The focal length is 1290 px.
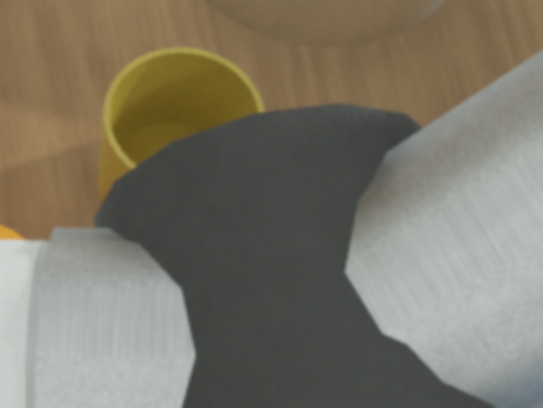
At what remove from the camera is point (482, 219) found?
0.304 m

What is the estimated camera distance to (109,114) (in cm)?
65.0

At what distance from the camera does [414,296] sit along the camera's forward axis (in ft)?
1.008

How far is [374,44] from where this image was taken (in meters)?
0.787

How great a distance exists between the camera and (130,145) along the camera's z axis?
2.381ft

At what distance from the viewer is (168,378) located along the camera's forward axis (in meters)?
0.314

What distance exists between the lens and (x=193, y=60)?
68.0cm
